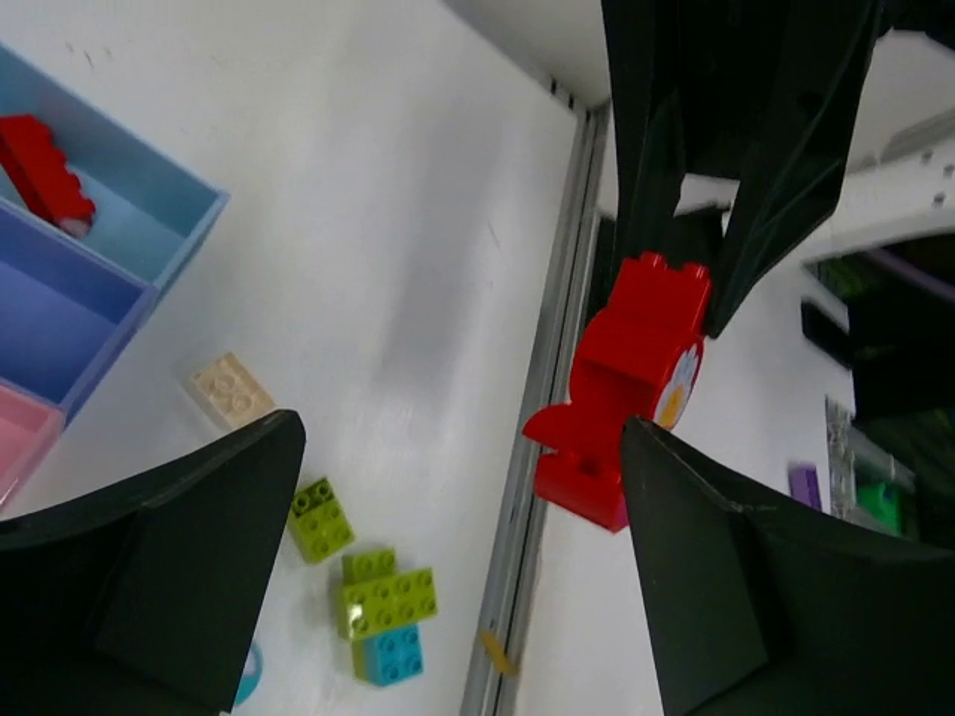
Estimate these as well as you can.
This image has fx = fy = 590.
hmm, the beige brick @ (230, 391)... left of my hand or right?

Left.

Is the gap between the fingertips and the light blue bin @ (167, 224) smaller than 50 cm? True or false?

True.

